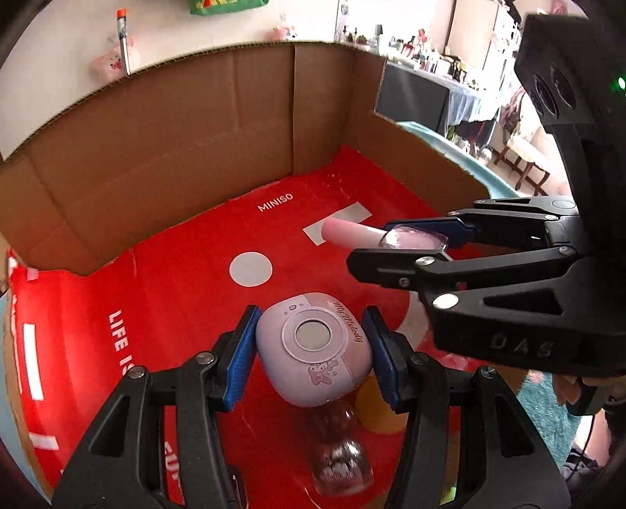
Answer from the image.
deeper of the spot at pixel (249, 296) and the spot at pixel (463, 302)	the spot at pixel (249, 296)
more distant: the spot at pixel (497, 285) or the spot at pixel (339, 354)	the spot at pixel (339, 354)
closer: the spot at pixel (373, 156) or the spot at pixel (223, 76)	the spot at pixel (223, 76)
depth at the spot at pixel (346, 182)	24.1 centimetres
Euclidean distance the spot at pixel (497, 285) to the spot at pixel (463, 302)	1.6 centimetres
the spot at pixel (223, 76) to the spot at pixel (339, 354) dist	17.9 centimetres
